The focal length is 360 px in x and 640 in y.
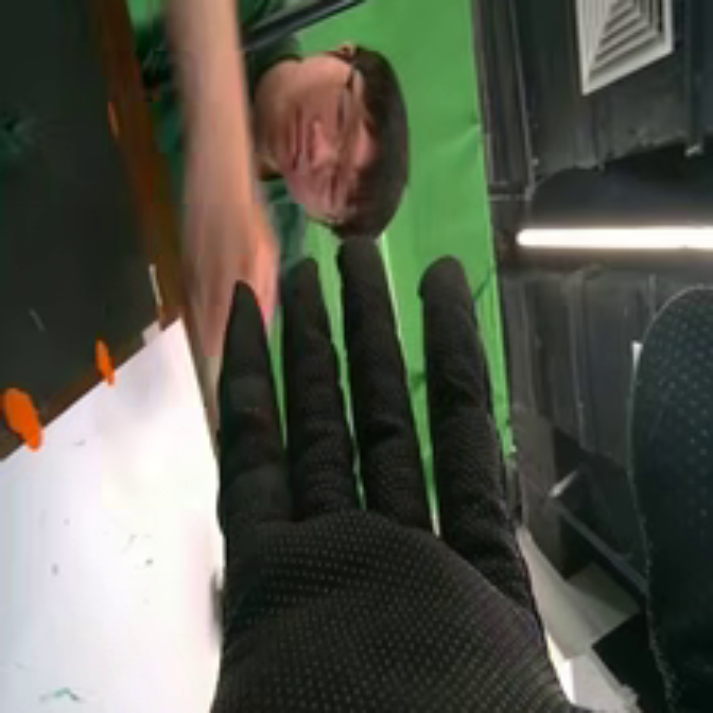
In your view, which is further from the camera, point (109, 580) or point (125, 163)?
point (125, 163)

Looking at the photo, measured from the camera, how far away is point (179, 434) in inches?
14.15

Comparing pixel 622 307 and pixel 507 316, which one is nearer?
pixel 622 307

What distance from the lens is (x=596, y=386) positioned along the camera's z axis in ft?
5.11

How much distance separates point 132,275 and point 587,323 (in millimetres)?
1707

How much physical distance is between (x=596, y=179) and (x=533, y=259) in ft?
1.19

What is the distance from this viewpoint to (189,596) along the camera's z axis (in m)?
0.32

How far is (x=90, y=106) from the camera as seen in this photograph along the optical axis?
293 mm

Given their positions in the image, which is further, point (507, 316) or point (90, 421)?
point (507, 316)

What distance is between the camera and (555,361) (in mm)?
1723

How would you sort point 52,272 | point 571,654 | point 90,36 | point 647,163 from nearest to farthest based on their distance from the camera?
1. point 52,272
2. point 90,36
3. point 647,163
4. point 571,654

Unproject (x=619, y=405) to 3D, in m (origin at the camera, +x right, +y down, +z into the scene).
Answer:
(1.076, 0.121, 1.482)

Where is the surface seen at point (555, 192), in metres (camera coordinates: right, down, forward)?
(0.861, -0.402, 1.578)

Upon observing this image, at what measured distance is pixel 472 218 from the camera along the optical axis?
1208 mm

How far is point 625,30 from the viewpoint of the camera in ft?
3.90

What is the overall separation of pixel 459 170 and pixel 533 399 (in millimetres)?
1032

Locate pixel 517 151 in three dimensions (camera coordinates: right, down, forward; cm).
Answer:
(74.8, -54.6, 170.8)

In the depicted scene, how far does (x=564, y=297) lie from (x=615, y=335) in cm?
23.2

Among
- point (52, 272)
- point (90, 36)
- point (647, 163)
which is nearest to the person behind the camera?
point (52, 272)

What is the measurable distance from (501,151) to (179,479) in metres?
1.81

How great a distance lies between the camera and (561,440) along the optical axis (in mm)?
1837

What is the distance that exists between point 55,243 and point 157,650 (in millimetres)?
165

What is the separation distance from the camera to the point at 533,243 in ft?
5.53
